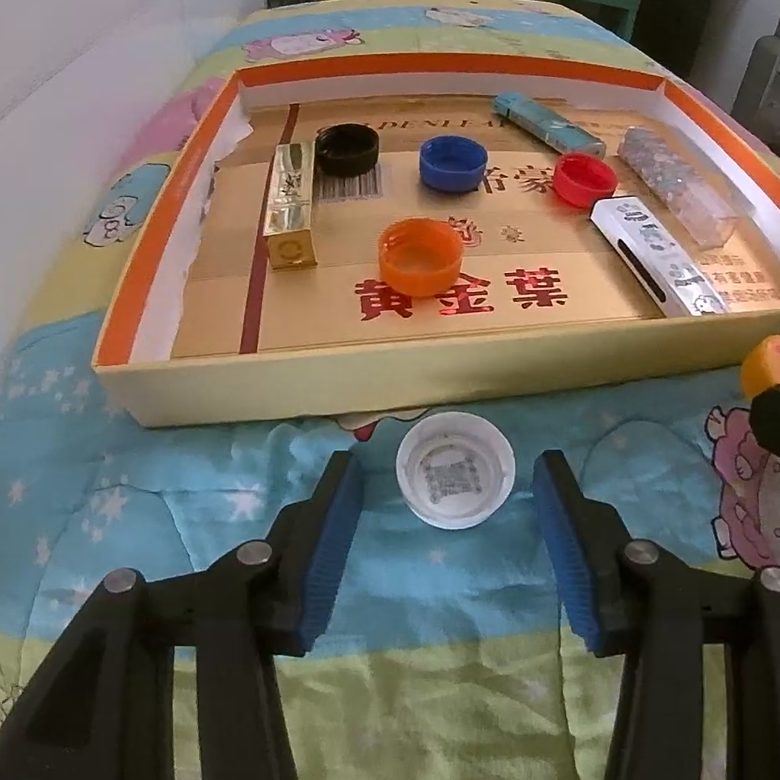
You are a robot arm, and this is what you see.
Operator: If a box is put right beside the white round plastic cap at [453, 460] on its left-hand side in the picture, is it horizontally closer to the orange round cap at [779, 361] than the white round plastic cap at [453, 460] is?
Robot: no
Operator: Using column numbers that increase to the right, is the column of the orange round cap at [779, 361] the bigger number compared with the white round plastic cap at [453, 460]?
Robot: yes
